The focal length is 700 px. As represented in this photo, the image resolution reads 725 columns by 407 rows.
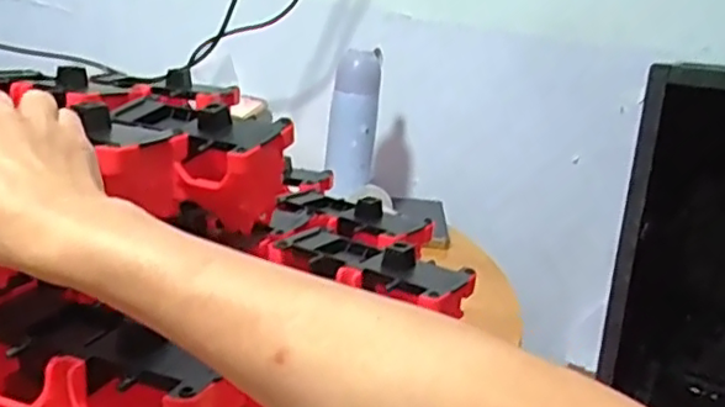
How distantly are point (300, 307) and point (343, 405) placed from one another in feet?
0.12

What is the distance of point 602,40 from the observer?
3.432 feet

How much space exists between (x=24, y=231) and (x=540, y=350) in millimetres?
950

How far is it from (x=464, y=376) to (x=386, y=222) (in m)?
0.43

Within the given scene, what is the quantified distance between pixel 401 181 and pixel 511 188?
172 mm

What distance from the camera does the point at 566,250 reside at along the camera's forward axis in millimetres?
1036

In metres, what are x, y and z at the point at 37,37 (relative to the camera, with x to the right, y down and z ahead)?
(-0.632, -0.322, 1.357)

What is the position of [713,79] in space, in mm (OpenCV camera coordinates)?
(329, -116, 656)

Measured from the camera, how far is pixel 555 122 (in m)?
1.08

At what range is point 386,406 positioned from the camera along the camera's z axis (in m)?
0.23

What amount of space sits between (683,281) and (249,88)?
0.73m

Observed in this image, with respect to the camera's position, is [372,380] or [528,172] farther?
[528,172]

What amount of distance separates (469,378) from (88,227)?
164 millimetres

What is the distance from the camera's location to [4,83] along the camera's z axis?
24.58 inches

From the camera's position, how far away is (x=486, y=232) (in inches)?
44.20

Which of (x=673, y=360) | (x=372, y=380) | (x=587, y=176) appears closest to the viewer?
(x=372, y=380)

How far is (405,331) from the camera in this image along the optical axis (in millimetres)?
242

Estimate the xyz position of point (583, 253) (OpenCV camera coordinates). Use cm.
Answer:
(32.1, 7.2, 101.2)

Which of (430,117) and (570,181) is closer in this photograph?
(570,181)

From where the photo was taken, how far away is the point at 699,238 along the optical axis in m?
0.81

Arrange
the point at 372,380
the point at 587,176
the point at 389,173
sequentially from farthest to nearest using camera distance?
the point at 389,173 > the point at 587,176 > the point at 372,380

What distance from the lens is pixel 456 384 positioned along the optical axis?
228 millimetres

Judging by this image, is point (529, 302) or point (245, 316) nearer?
point (245, 316)
